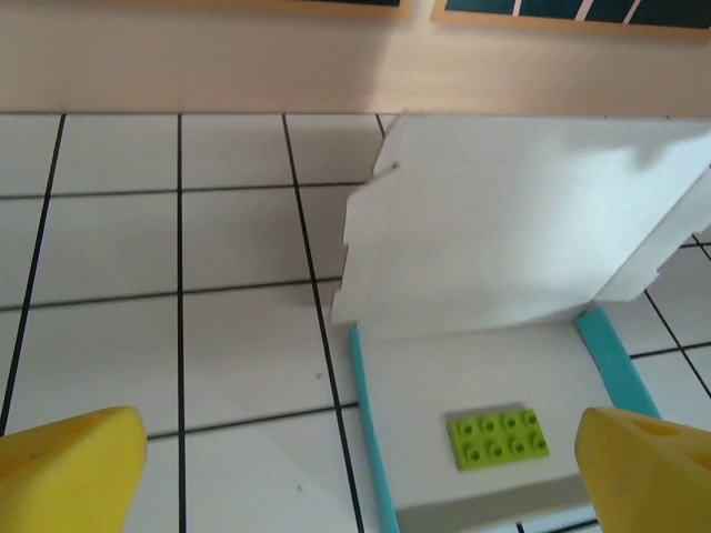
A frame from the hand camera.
Query: Can you estimate how far the teal-blue strip at (370, 426) is from the spot at (477, 33) (centimeters)? Roughly is fine.
Result: 37 cm.
Query: Taking depth into account, what's the distance between the spot at (613, 218) and the spot at (359, 479) (centimeters)? Roughly is fine.
Result: 23 cm.
Query: Compute the depth of the teal-blue strip at (370, 426) in camera coordinates. I need it in centimeters. Roughly is fine.
Result: 28 cm.
Query: Estimate the distance that separates the spot at (327, 358) and the spot at (277, 203). I need it in centimeters. Roughly is fine.
Result: 15 cm.
Query: Is the spot at (613, 218) farther from the camera than the spot at (277, 203), or is it the other way around?
Result: The spot at (277, 203).
Query: between the spot at (168, 47) and the spot at (327, 358) which is further from camera
Result: The spot at (168, 47).
Query: What depth would a depth sensor at the camera report for the spot at (359, 479) (centimeters)? Roughly is fine.
Result: 27 cm.
